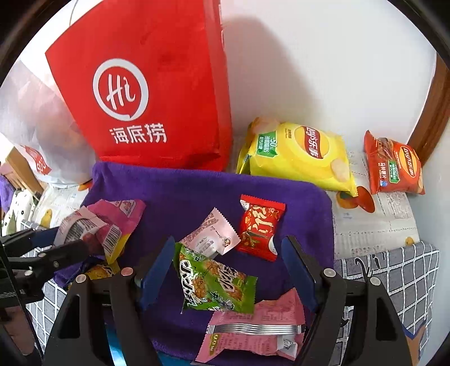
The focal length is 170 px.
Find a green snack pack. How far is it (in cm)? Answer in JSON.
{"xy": [214, 284], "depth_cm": 12.0}
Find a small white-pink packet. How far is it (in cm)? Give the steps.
Location: (211, 236)
Opposite edges: (199, 226), (225, 253)
Apparent size = sqrt((225 - 199)^2 + (253 - 226)^2) = 37 px
Physical size: about 4.1 cm
Distance = focal length * physical size / apparent size = 170 * 4.1 / 37 = 18.8 cm
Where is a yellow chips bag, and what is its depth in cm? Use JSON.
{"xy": [298, 155], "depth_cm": 22.1}
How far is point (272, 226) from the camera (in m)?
0.18
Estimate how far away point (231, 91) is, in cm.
24.9
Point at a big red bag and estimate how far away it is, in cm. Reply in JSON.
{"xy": [146, 93], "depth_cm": 14.4}
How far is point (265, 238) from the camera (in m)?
0.18
